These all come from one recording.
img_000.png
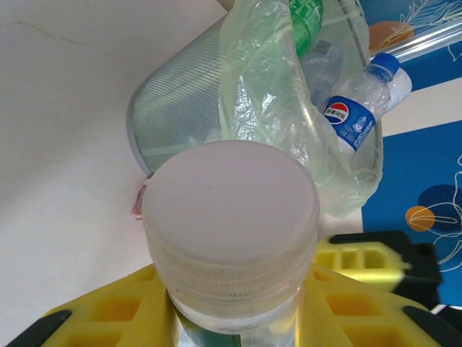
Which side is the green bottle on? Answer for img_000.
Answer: Right.
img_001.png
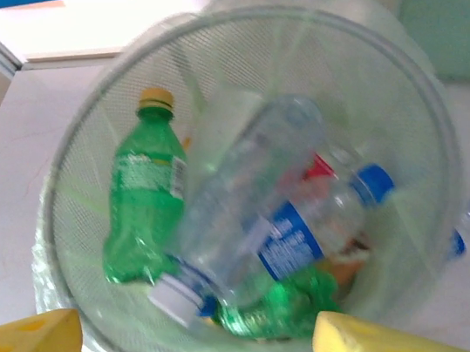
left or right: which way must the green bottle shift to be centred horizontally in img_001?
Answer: Right.
